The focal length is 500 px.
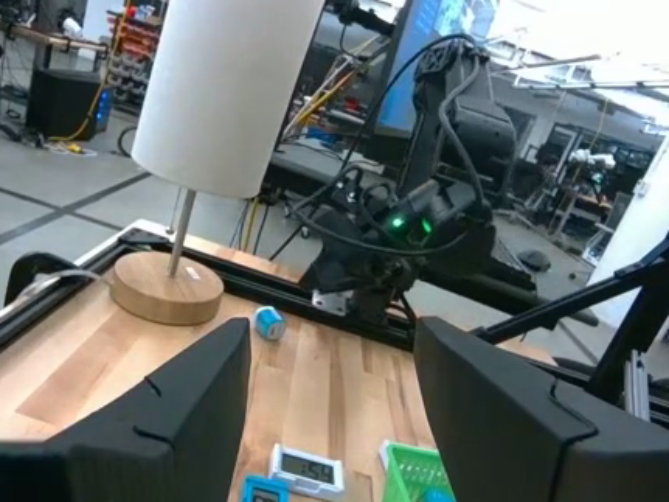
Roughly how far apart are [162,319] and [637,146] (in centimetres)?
490.7

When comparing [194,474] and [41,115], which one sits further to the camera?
[41,115]

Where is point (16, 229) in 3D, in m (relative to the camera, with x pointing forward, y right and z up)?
(2.296, -1.540, 0.105)

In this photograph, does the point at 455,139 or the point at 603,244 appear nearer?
the point at 455,139

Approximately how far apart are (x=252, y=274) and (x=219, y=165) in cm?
25.8

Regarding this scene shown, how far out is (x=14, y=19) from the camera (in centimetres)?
323.6

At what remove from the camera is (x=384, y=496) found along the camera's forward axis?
418 mm

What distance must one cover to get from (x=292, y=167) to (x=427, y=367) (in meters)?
0.95

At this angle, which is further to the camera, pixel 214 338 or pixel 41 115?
pixel 41 115

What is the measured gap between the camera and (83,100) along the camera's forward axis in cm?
357.5

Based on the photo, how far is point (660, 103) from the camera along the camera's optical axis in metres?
4.34

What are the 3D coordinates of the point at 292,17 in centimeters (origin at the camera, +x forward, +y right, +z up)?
(49.7, -4.3, 23.2)

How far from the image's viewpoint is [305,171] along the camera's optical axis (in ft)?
3.38

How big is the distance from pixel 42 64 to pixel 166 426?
13.773 feet

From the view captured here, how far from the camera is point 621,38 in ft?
14.35

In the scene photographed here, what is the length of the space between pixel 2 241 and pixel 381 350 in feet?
7.03

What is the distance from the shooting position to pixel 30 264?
0.53m

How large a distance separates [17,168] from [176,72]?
3.14 m

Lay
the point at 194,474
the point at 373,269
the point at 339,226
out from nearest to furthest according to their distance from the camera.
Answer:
the point at 194,474 → the point at 339,226 → the point at 373,269

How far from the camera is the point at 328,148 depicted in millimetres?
1338

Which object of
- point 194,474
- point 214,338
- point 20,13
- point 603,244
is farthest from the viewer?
point 603,244

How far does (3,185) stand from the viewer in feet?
8.84

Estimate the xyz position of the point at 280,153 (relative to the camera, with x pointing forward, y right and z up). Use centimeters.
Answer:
(108.6, -12.0, 21.2)
